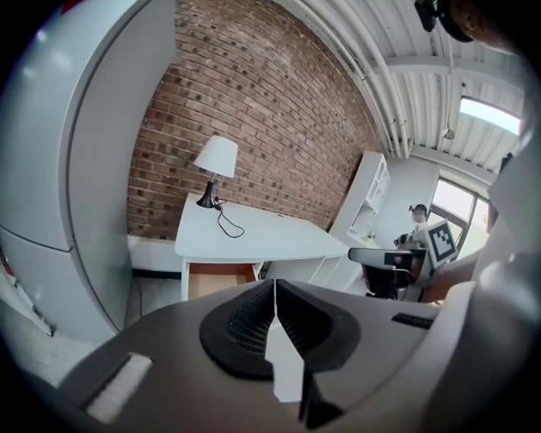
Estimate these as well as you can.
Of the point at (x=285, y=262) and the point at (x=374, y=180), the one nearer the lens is the point at (x=285, y=262).
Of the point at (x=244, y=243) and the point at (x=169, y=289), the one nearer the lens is the point at (x=244, y=243).
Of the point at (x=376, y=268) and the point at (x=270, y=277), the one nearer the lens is the point at (x=376, y=268).
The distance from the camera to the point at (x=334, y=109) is 103 centimetres.
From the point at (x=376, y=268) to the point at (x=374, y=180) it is 177 centimetres.
